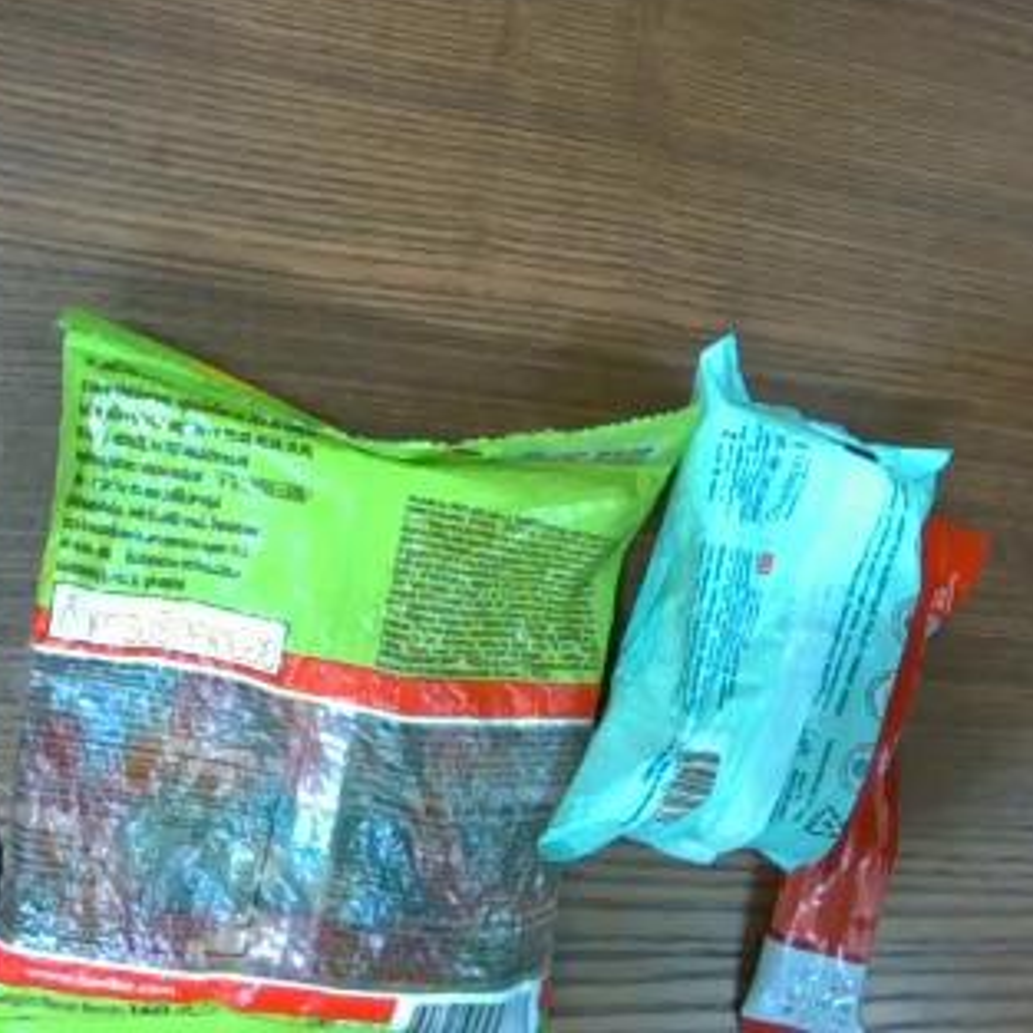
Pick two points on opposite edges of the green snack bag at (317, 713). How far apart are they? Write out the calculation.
True size ≈ 12.3 cm
Opposite edges: (30, 672), (583, 751)
Apparent size = √((583 - 30)² + (751 - 672)²) = 559 px
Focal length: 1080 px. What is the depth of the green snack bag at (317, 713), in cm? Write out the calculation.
Distance = focal length · true size / apparent size = 1080 · 12.3 / 559 = 23.8 cm
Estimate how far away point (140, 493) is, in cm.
22.3
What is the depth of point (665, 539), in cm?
24.8
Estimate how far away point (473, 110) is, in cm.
26.3
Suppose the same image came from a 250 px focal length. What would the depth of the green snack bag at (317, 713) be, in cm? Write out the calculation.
Distance = focal length · true size / apparent size = 250 · 12.3 / 559 = 5.5 cm
